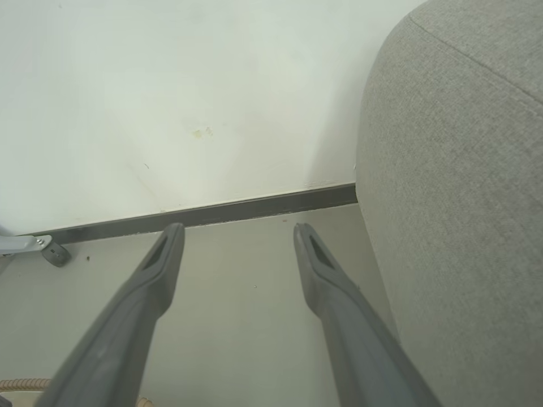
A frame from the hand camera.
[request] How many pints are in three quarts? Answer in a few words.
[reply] Six pints
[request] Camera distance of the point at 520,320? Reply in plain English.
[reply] Close to 10.7 centimeters.
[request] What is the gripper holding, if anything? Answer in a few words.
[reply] Nothing, it's empty
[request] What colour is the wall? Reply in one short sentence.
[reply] The wall is white.
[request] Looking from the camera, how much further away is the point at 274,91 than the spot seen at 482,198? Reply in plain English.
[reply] The point at 274,91 is farther by 26.3 centimeters.
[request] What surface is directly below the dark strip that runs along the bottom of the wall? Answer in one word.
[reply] Floor
